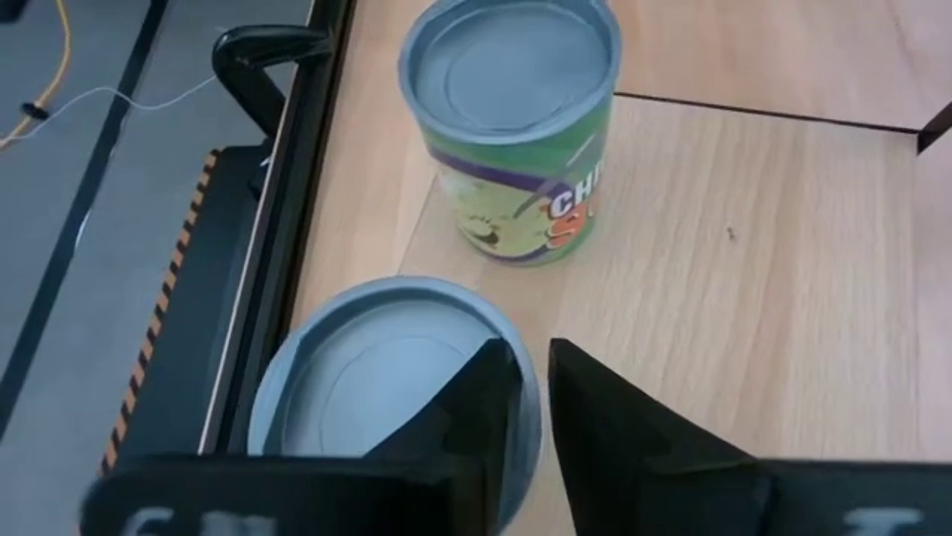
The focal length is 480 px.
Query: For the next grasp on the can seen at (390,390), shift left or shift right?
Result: left
